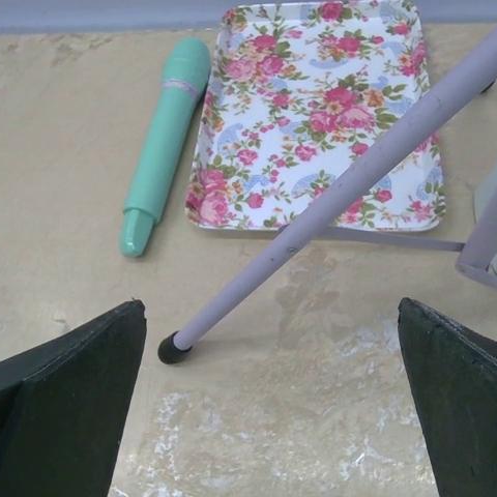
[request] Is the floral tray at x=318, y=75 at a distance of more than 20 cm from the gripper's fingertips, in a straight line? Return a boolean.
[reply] true
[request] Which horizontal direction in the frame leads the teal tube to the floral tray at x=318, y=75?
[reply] right
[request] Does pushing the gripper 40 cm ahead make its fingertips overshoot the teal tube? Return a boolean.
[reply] true
